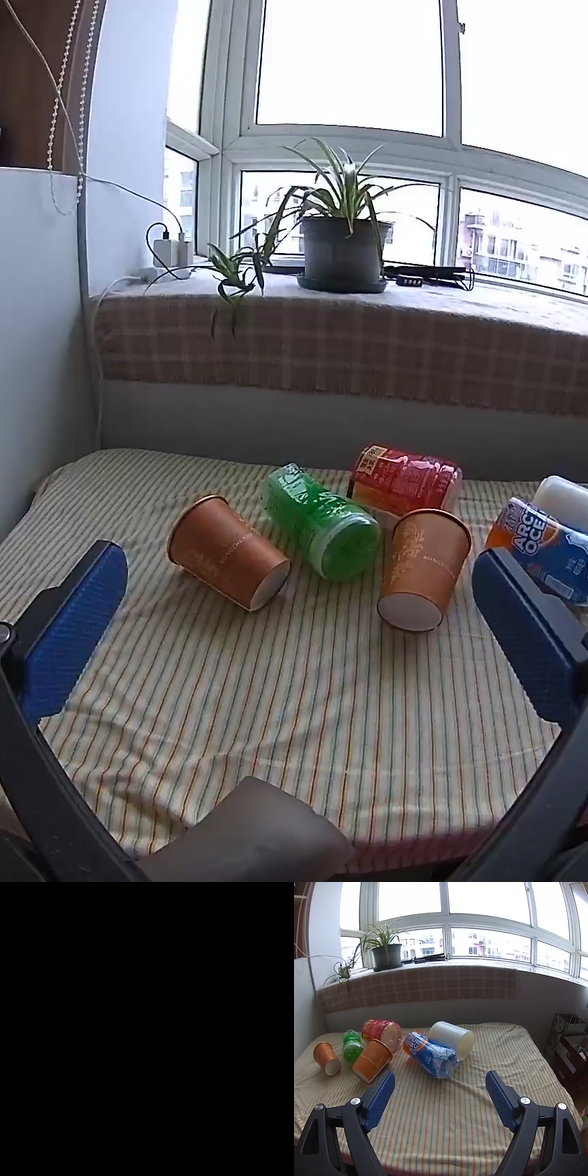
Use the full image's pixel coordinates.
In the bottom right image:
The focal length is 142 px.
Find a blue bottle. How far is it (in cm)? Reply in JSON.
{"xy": [431, 1055], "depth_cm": 26.0}
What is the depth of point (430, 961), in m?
0.76
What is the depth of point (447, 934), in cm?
98.5
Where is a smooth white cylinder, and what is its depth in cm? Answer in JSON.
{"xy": [452, 1036], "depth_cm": 29.6}
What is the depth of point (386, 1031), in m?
0.33
